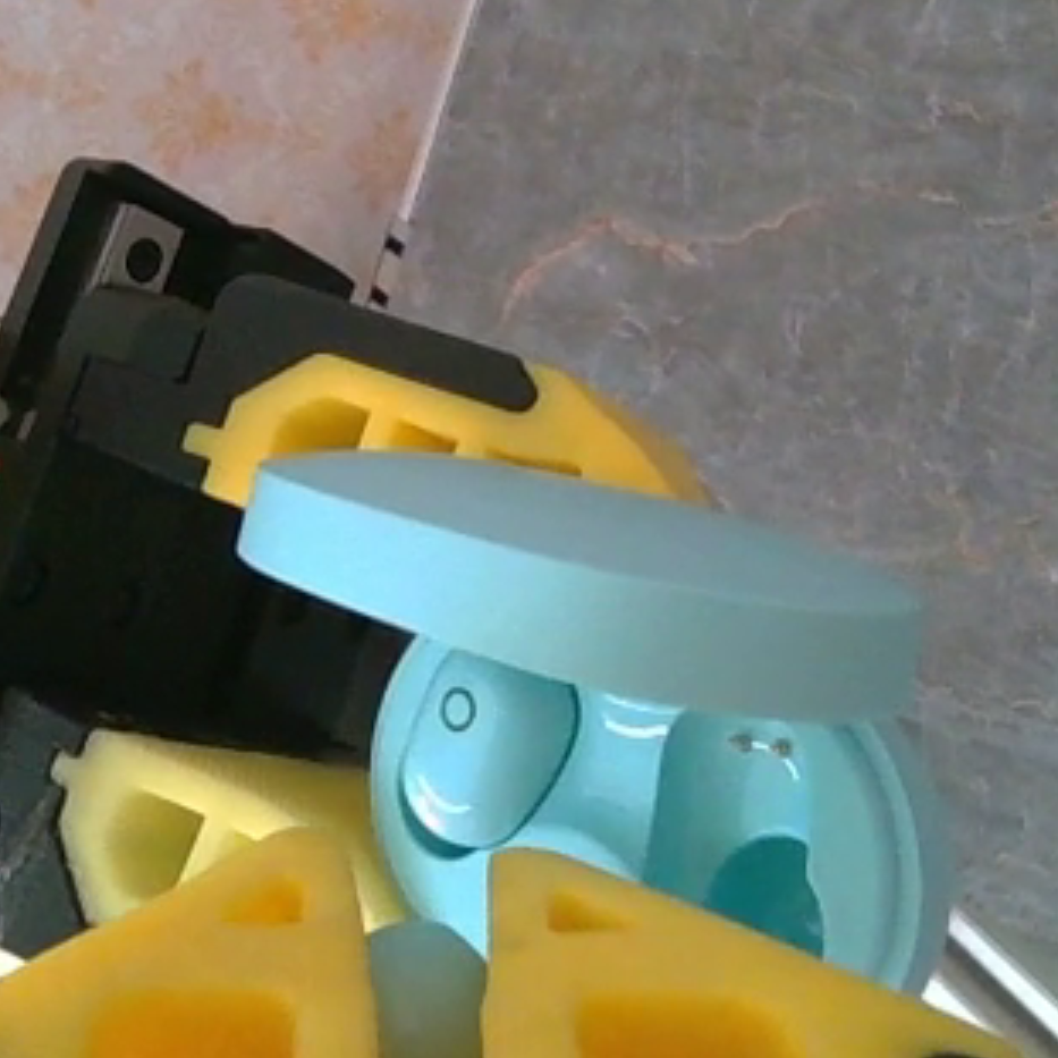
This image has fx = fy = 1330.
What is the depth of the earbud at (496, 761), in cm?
12.8
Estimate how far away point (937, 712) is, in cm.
40.1
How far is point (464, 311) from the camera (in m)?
0.63
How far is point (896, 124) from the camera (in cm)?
43.0
